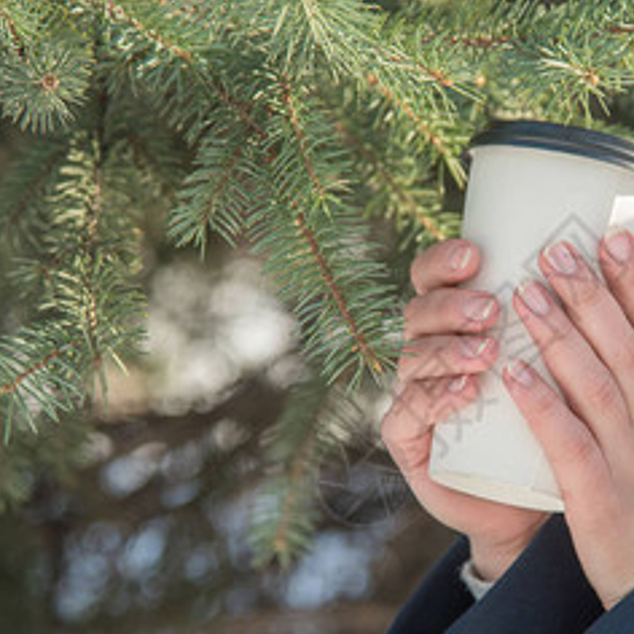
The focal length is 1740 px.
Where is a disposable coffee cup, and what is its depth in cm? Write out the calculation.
Position in the image: (511, 243)
Edge pixels: (476, 495), (584, 130)
Apparent span = sqrt((584 - 476)^2 + (495 - 130)^2) = 381 px
Real span: about 16.2 cm
Depth = focal length * real span / apparent span = 1740 * 16.2 / 381 = 74.0 cm
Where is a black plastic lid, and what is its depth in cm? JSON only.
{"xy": [584, 149], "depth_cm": 72.2}
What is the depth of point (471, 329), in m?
0.75
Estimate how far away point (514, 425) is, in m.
0.75
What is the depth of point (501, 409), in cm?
75.2
